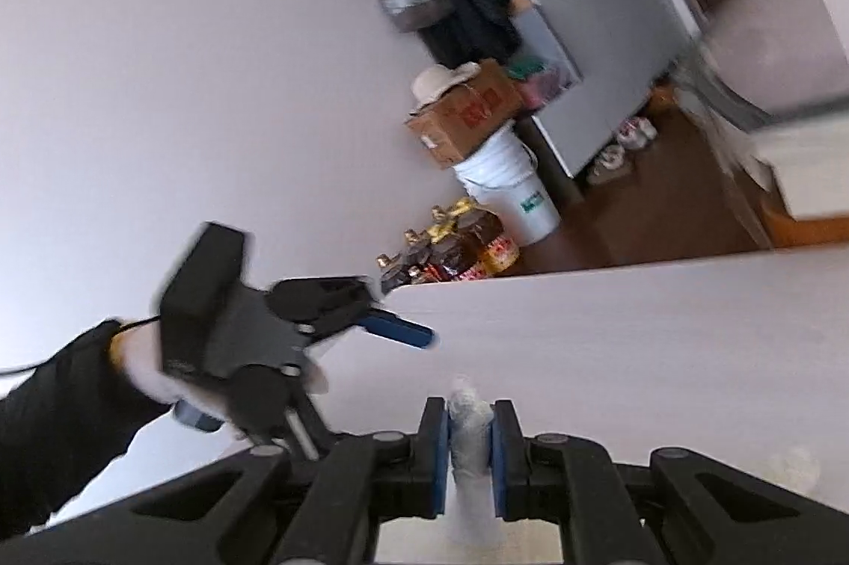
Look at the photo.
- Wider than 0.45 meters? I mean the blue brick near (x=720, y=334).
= blue brick not visible
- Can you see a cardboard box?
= yes
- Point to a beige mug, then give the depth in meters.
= beige mug not found
